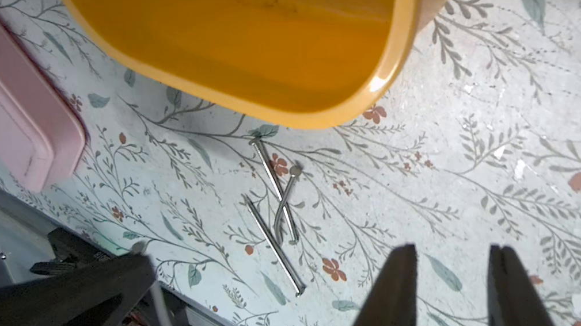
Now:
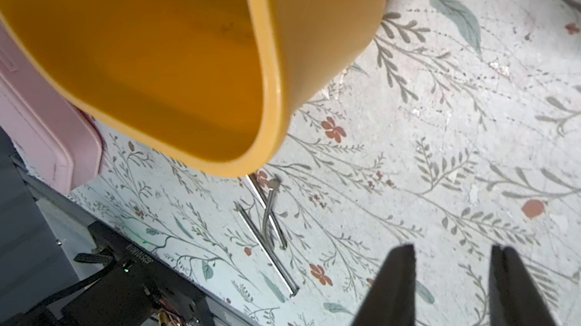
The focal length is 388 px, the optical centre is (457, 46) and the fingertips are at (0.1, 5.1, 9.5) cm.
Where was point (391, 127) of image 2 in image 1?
[438, 105]
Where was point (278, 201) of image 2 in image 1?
[295, 191]
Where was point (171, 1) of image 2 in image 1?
out of view
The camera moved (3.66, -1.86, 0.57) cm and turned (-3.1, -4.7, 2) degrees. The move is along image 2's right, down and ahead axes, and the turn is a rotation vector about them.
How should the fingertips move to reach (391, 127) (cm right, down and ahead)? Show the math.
In image 1: (438, 105)
Lens distortion: small
Corrected for the turn = (438, 105) rotated by (3.1, 4.7, -2) degrees = (472, 84)
Disparity in x = 472 - 391 = 81 px
Pixels from centre = 472 - 457 = 15 px
Depth = (focal length · move right - pixels from centre · move ahead) / disparity = (388 · 3.66 - 15 · 0.57) / 81 = (1420.08 - 8.55) / 81 = 1411.53 / 81 = 17.4 cm
Right of the camera ≈ -2.9 cm
Down from the camera ≈ 3.4 cm
From the fingertips = (right, down, depth) - fingertips = (-2.9, 3.4, 17.4) - (0.1, 5.1, 9.5) = (-3.0, -1.7, 7.9) cm
Is that point where the fingertips would close? no
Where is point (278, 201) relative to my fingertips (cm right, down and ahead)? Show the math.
In image 1: (295, 191)
Lens distortion: small
Corrected for the turn = (295, 191) rotated by (3.1, 4.7, -2) degrees = (338, 168)
Disparity in x = 338 - 278 = 60 px
Pixels from centre = 338 - 457 = -119 px
Depth = (focal length · move right - pixels from centre · move ahead) / disparity = (388 · 3.66 - (-119) · 0.57) / 60 = (1420.08 - (-67.83)) / 60 = 1487.91 / 60 = 24.8 cm
Right of the camera ≈ -11.5 cm
Down from the camera ≈ 9.3 cm
From the fingertips = (right, down, depth) - fingertips = (-11.5, 9.3, 24.8) - (0.1, 5.1, 9.5) = (-11.6, 4.2, 15.3) cm
Is that point where the fingertips would close? no
